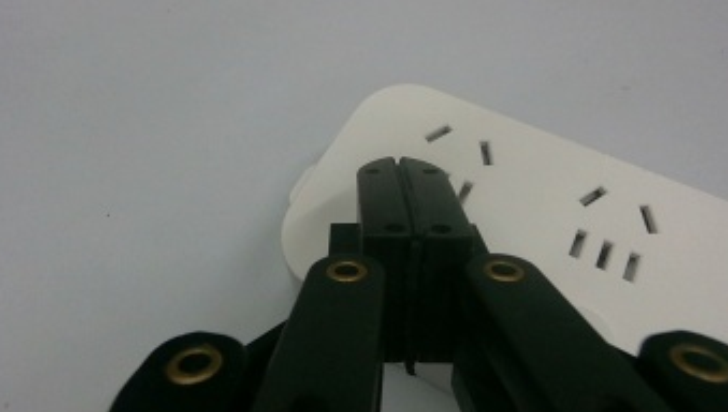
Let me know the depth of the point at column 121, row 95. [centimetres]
17.9 cm.
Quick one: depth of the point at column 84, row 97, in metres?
0.179 m.
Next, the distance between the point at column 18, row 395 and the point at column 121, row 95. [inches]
4.3 in.
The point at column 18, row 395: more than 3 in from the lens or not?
Yes.
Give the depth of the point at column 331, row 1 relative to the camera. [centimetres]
20.1 cm.
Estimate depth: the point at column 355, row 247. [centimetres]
9.1 cm.
